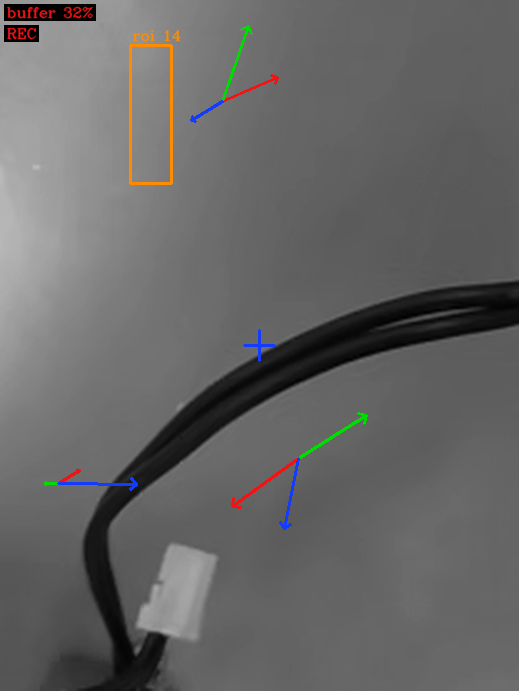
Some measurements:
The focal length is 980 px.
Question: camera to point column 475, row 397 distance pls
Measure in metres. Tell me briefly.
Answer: Depth: 0.11 m.

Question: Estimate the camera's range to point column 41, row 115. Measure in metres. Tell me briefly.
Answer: 0.09 m.

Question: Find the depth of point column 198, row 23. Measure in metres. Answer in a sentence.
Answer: Its depth is about 0.09 m.

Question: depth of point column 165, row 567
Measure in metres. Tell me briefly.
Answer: Close to 0.11 m.

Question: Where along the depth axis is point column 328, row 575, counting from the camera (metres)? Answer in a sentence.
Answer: The camera is 0.11 m from point column 328, row 575.

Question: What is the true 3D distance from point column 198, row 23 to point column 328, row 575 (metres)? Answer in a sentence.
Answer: They're about 0.06 m apart.

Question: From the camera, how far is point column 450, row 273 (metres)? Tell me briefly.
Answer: Around 0.10 m.

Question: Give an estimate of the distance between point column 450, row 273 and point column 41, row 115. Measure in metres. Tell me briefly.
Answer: 0.04 m

